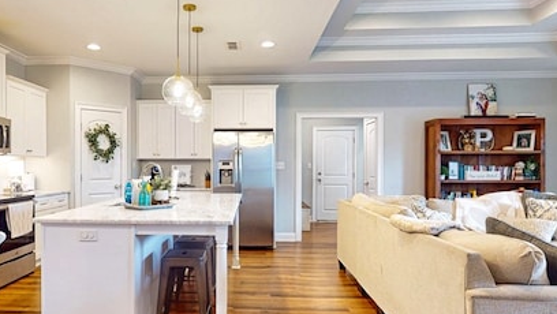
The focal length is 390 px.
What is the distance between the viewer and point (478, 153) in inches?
227

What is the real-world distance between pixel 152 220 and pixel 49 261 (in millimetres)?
717

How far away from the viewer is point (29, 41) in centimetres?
408

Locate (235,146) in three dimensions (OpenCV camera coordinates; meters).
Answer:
(-0.63, -0.14, 5.42)

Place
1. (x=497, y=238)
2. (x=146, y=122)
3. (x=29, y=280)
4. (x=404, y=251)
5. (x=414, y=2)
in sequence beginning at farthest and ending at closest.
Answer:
(x=146, y=122) > (x=414, y=2) > (x=29, y=280) > (x=404, y=251) > (x=497, y=238)

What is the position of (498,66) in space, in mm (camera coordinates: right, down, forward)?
(2885, -1199, 5685)

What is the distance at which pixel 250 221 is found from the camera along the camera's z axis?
5378 millimetres

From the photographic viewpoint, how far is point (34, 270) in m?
3.87

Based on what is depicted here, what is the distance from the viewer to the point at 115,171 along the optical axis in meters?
5.23

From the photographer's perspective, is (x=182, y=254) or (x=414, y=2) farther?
(x=414, y=2)

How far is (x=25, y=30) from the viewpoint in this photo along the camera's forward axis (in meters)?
3.76

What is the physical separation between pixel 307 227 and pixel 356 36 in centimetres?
342

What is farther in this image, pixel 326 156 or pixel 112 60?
pixel 326 156

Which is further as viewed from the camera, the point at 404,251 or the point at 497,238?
the point at 404,251

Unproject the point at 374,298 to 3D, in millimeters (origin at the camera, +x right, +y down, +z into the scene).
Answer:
(731, 1109, 3119)

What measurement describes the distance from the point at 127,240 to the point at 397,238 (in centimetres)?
175

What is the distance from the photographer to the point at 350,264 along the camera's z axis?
12.7 feet

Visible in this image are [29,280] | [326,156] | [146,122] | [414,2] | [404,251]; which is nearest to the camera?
[404,251]

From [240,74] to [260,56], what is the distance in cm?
99

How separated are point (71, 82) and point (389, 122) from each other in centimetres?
451

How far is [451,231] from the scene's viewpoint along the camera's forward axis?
236cm

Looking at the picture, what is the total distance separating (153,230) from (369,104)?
438 cm

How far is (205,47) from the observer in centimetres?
452
